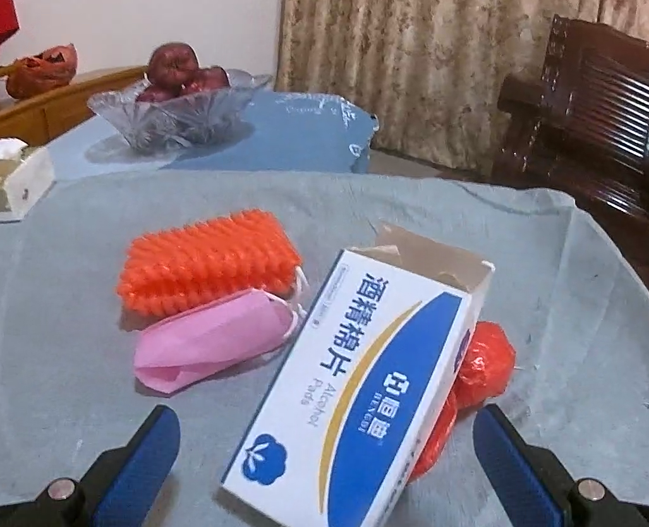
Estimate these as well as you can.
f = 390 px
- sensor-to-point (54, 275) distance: 251 mm
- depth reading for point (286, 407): 127 mm
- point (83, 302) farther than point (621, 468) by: 88 mm
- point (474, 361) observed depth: 153 mm
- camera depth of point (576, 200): 984 mm
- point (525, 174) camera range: 1063 mm
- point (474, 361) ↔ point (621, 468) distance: 114 mm
